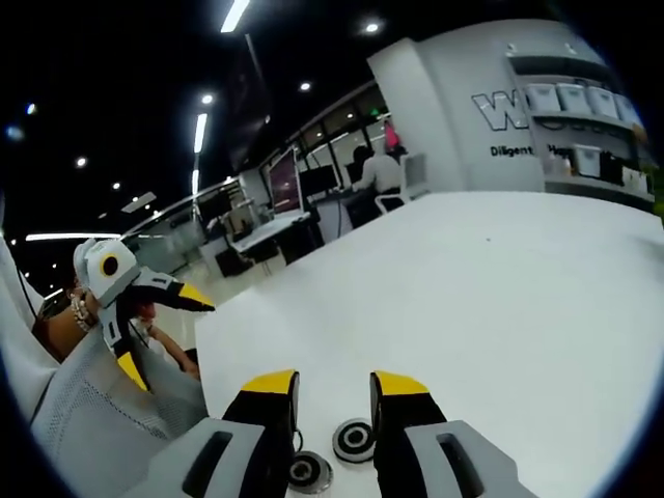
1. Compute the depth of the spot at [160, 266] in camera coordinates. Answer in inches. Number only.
156.5
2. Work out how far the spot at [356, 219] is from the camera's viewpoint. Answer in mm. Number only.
2185
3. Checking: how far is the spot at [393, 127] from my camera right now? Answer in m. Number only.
2.112
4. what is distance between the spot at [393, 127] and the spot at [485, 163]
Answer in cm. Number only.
164.2
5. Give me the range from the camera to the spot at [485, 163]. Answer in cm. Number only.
85.6
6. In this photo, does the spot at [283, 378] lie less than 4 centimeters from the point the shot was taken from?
No.
